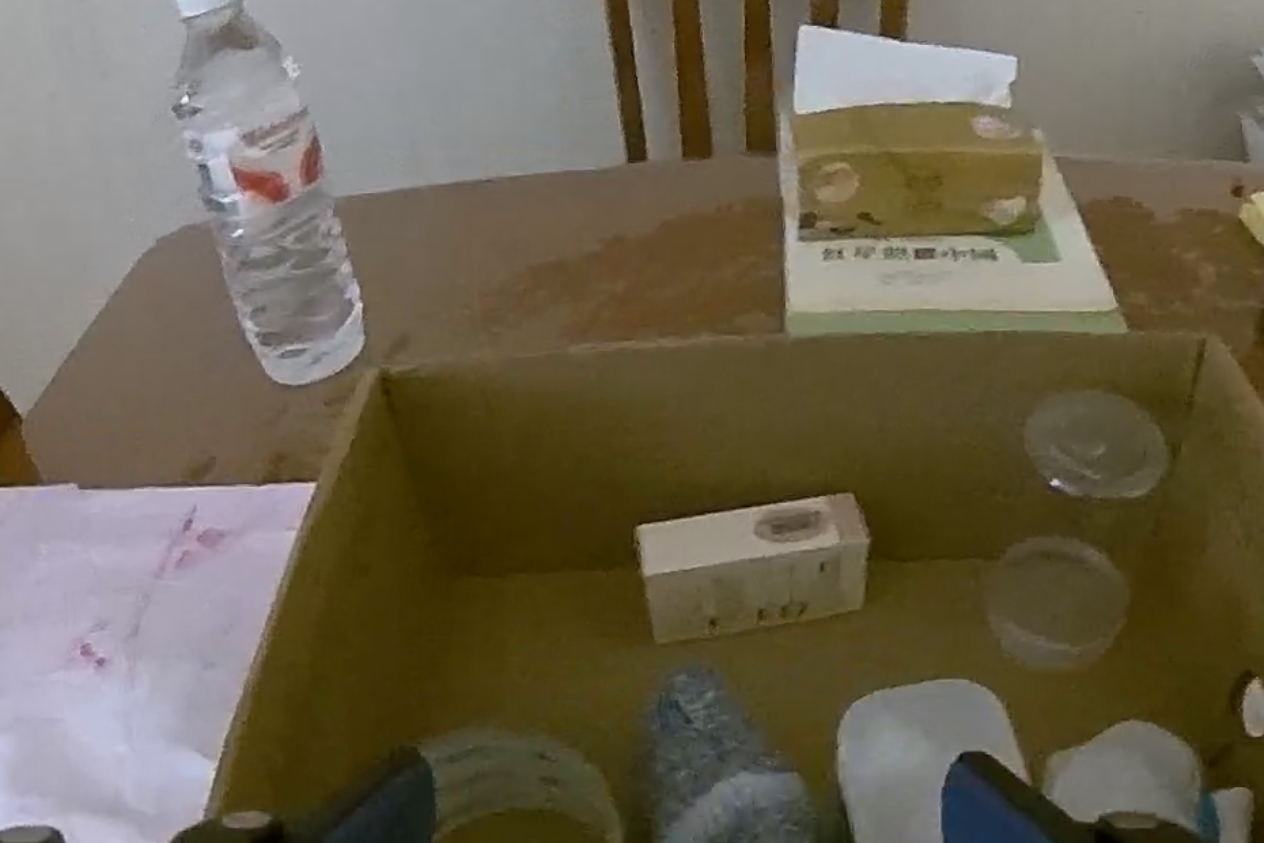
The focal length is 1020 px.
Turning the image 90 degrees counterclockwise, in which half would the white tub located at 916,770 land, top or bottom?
Top.

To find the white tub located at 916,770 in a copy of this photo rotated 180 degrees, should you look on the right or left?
Left.

